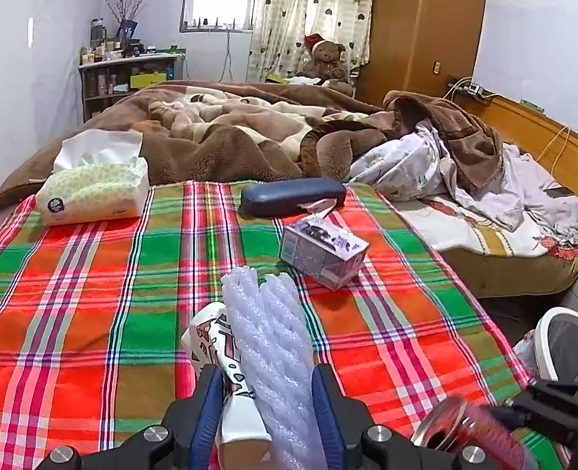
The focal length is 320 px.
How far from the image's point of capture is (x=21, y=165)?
1.509ft

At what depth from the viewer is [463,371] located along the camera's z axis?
0.226 meters

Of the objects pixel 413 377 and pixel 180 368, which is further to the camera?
pixel 413 377

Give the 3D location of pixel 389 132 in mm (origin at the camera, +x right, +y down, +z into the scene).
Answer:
(290, -305, 874)

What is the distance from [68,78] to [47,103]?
1.061ft

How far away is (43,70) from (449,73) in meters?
2.463

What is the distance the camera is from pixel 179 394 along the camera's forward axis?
17.9 cm

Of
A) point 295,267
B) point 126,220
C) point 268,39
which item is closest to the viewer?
point 295,267

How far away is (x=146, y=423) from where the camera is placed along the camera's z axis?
15.7 cm

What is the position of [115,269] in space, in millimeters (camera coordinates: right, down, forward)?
(-164, 28, 272)

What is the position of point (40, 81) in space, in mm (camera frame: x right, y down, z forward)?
(-1288, -913, 1200)

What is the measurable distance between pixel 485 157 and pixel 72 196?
114.9 cm

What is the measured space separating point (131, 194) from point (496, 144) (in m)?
1.195

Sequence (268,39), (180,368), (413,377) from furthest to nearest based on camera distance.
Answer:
(268,39), (413,377), (180,368)

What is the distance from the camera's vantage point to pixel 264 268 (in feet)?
0.989

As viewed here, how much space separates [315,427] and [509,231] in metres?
0.959

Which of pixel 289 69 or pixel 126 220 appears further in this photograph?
pixel 289 69

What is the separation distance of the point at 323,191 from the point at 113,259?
26.6 centimetres

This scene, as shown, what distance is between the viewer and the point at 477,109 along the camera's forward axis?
172.5cm

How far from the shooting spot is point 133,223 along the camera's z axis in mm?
342

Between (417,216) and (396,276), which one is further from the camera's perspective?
(417,216)

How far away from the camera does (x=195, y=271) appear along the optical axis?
0.936 feet

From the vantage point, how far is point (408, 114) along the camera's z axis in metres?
0.949
